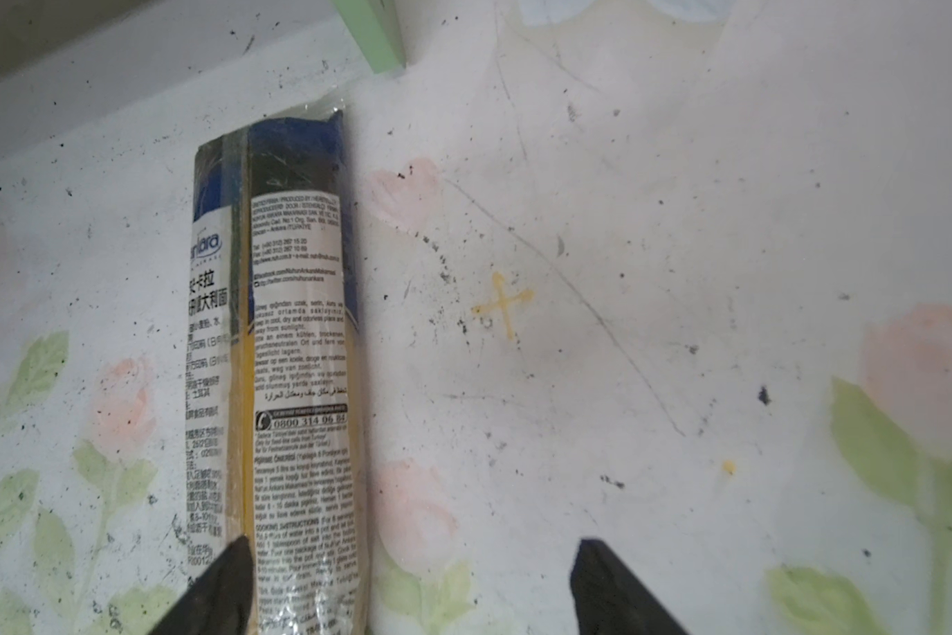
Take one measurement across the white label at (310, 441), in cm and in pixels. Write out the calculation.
Physical size ≈ 3.5 cm
Edge pixels: (254, 444), (348, 440)
Size in the image = √((348 - 254)² + (444 - 440)²) = 94 px
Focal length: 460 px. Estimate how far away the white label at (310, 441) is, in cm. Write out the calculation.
Distance = focal length × physical size / size in the image = 460 × 3.5 / 94 = 17.1 cm
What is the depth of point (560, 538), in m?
0.173
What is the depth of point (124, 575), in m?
0.221
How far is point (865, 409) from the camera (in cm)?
15.3
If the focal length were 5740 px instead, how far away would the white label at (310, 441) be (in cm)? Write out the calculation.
Distance = focal length × physical size / size in the image = 5740 × 3.5 / 94 = 213.7 cm
